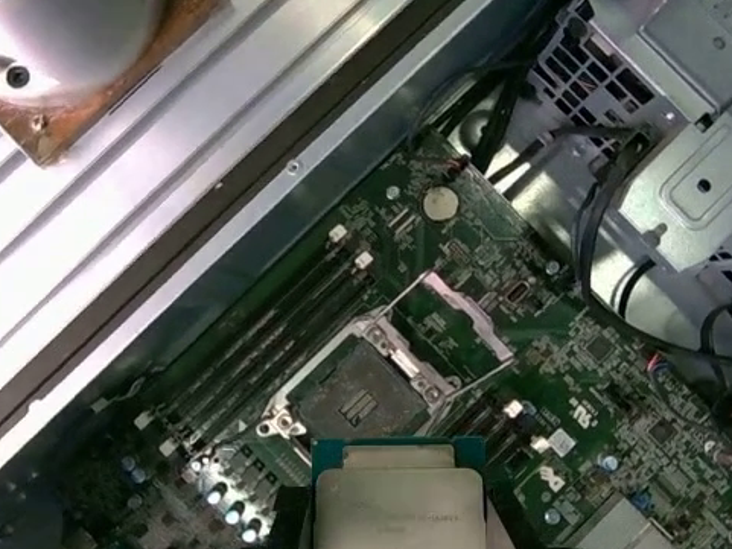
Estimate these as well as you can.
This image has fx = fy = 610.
Prompt: How far away from the viewer does the chip at (396, 533) sit?
Response: I'd say 150 millimetres.

Prompt: Compute the depth of point (232, 300) in camera coordinates.
Response: Point (232, 300) sits about 337 millimetres away.

Prompt: farther from camera: point (489, 373) or point (67, 399)?
Response: Point (489, 373) is farther.

